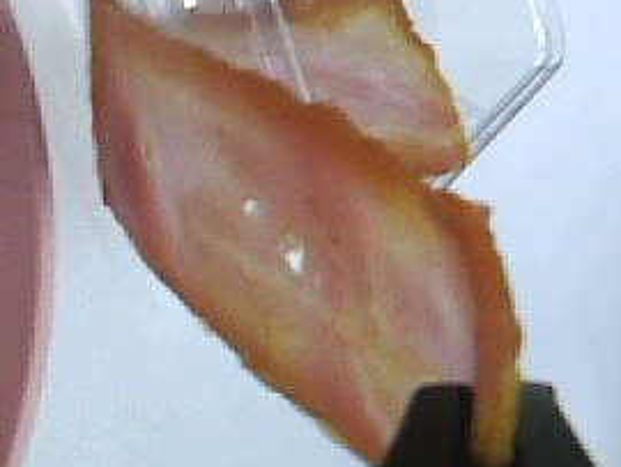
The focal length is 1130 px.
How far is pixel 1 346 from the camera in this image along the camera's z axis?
8.33 inches

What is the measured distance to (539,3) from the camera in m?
0.342

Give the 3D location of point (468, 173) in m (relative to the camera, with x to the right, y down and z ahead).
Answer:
(0.056, -0.021, 0.404)

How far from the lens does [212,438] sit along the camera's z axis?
29.9cm

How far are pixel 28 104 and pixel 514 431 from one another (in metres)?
0.131

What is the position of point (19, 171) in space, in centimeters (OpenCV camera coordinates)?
(-5.0, -1.1, 21.0)

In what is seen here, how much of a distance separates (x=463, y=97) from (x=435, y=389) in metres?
0.225

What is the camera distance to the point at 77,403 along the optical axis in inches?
10.37

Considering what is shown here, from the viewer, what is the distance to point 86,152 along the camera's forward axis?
0.263m

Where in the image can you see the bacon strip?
(284,226)

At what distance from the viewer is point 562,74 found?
470mm

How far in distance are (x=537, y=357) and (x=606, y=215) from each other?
9.3cm

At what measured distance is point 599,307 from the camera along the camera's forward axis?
503 millimetres

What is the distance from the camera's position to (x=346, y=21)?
0.733 feet
